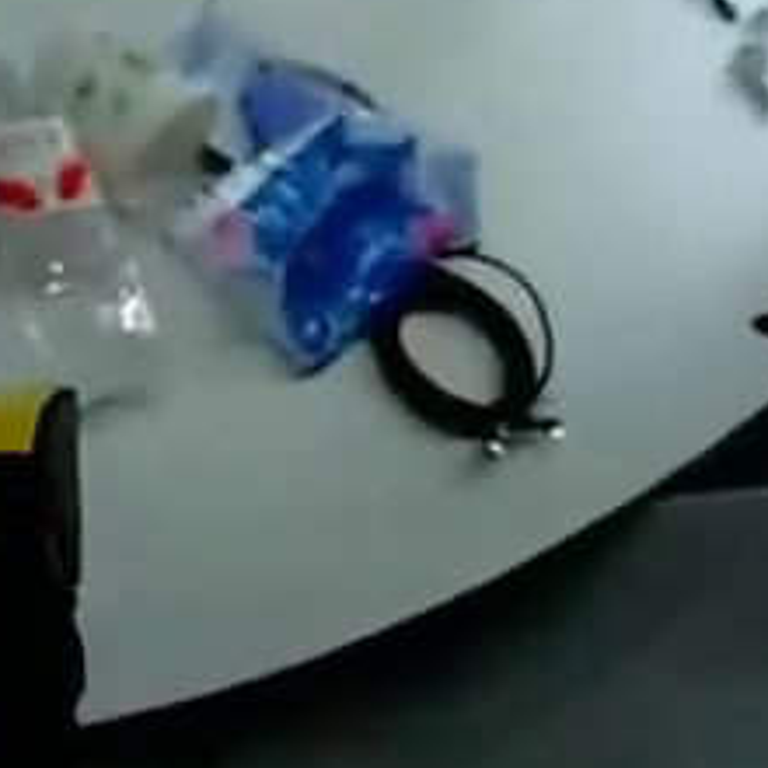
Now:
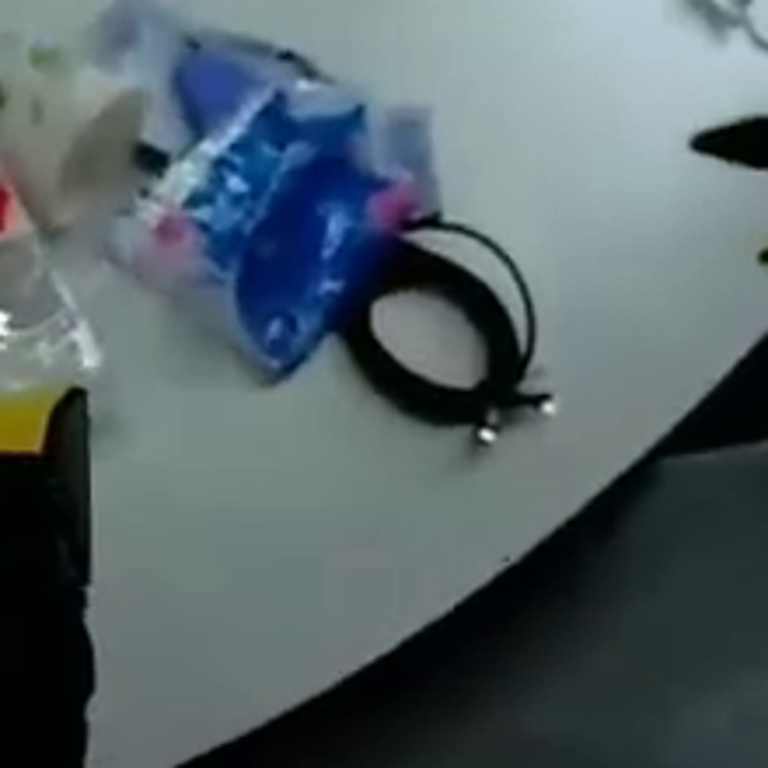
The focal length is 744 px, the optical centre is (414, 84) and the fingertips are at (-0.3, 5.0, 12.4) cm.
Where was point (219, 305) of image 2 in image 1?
[265, 297]
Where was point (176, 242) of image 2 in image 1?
[230, 237]
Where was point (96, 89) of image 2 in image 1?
[176, 92]
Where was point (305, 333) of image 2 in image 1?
[337, 336]
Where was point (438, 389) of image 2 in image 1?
[456, 402]
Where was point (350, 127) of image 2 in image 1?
[401, 157]
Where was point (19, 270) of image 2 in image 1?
[87, 238]
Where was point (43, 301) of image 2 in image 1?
[108, 268]
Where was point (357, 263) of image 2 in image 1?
[392, 280]
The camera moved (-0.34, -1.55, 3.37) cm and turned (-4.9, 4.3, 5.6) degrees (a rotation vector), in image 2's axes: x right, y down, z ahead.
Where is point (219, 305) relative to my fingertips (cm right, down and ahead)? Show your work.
Match in image 1: (265, 297)
Lens distortion: large, but it mostly cancels out here
Without the rotation = (265, 297) rotated by (4.9, -4.3, -5.6) degrees = (228, 249)
Parallax in y = 249 - 305 = -56 px
Pixels from centre = 249 - 84 = 165 px
Depth = (focal length × move down - pixels from centre × move ahead) / parallax = (744 × (-1.55) - 165 × 3.37) / (-56) = (-1153.2 - 556.05) / (-56) = -1709.25 / (-56) = 30.5 cm
Right of the camera ≈ -8.5 cm
Down from the camera ≈ 9.6 cm
From the fingertips = (right, down, depth) - fingertips = (-8.5, 9.6, 30.5) - (-0.3, 5.0, 12.4) = (-8.2, 4.6, 18.1) cm
Between the fingers? no
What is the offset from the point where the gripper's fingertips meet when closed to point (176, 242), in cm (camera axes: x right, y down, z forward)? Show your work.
Match in image 1: (230, 237)
Lens distortion: small
Without the rotation = (230, 237) rotated by (4.9, -4.3, -5.6) degrees = (186, 194)
Parallax in y = 194 - 242 = -48 px
Pixels from centre = 194 - 84 = 110 px
Depth = (focal length × move down - pixels from centre × move ahead) / parallax = (744 × (-1.55) - 110 × 3.37) / (-48) = (-1153.2 - 370.7) / (-48) = -1523.9 / (-48) = 31.7 cm
Right of the camera ≈ -10.7 cm
Down from the camera ≈ 7.1 cm
From the fingertips = (right, down, depth) - fingertips = (-10.7, 7.1, 31.7) - (-0.3, 5.0, 12.4) = (-10.4, 2.1, 19.3) cm
Between the fingers? no
